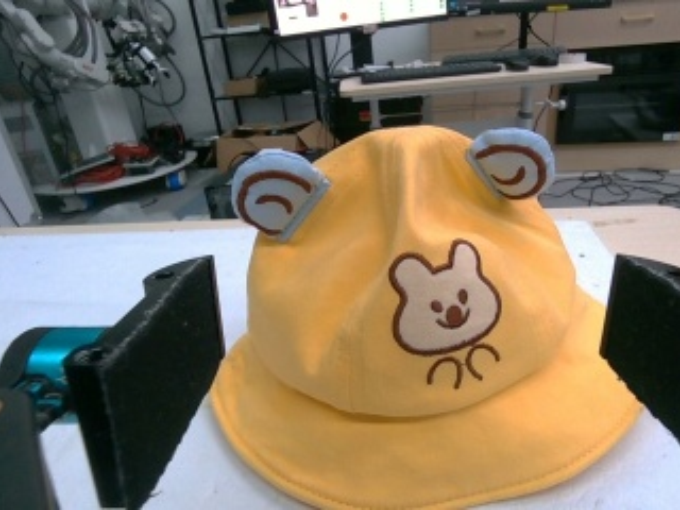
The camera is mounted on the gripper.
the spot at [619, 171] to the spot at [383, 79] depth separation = 3 ft
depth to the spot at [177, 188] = 10 ft
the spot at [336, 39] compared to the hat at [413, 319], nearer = The hat at [413, 319]
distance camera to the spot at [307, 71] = 10 ft
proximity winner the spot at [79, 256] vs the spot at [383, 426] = The spot at [383, 426]
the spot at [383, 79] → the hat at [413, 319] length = 5 ft
